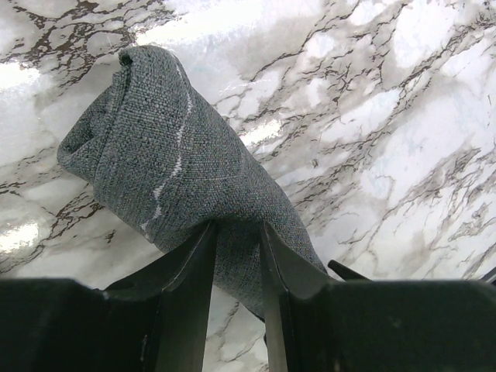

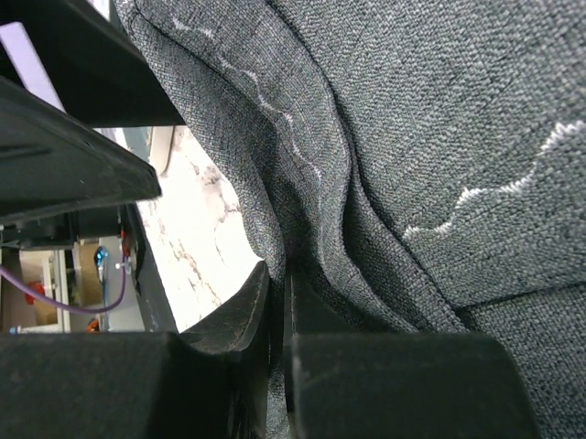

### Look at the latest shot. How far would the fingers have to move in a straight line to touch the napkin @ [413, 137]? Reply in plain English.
Around 7.8 cm to the napkin @ [413, 137].

